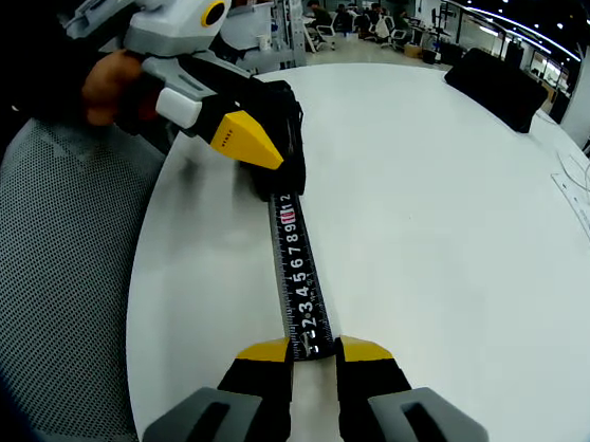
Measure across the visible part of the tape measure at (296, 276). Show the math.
Actual size ≈ 2.4 cm
Opposite edges: (278, 281), (316, 272)
Apparent size = √((316 − 278)² + (281 − 272)²) = 39 px
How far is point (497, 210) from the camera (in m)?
0.164
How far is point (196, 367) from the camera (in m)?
0.117
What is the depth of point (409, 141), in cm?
22.5
